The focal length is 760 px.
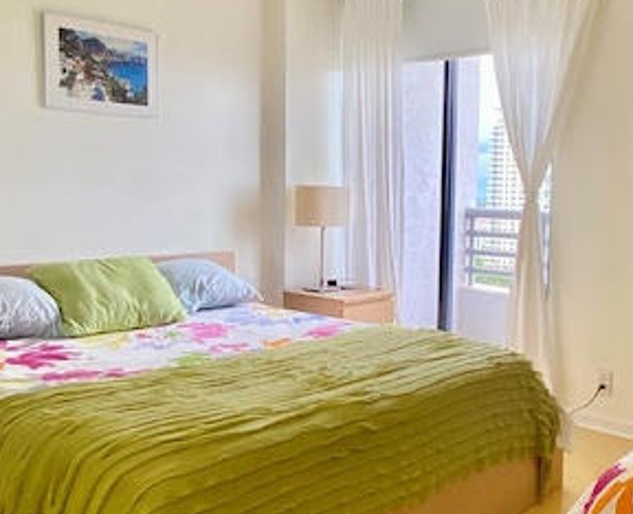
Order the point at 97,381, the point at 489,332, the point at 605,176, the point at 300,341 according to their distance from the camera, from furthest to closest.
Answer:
1. the point at 489,332
2. the point at 605,176
3. the point at 300,341
4. the point at 97,381

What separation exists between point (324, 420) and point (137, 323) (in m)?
1.53

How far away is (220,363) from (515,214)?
227 centimetres

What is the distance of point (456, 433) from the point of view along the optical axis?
92.1 inches

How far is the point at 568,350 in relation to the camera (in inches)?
147

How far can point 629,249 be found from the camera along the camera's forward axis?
11.4 feet

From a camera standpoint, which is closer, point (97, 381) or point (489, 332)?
point (97, 381)

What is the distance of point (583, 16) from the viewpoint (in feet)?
11.6

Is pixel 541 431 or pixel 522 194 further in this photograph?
pixel 522 194

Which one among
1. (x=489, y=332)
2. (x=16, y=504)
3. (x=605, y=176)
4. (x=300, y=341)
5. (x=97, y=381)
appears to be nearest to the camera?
(x=16, y=504)

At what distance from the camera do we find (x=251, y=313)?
144 inches

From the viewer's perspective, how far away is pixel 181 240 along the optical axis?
13.7ft

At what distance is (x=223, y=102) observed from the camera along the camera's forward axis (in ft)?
14.3

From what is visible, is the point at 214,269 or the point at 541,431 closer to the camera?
the point at 541,431

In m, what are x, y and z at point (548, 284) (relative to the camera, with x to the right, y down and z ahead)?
(1.19, 0.14, 3.79)

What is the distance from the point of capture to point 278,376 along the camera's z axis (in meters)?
2.43

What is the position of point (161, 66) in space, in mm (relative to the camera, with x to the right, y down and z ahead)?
(-741, -929, 4062)

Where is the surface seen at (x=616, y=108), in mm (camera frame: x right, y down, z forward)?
(1420, -700, 3506)

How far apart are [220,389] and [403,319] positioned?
2.43 metres

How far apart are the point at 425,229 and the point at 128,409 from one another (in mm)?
2763

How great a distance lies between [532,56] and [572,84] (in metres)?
0.25

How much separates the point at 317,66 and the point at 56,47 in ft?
4.95

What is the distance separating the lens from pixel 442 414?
232 centimetres
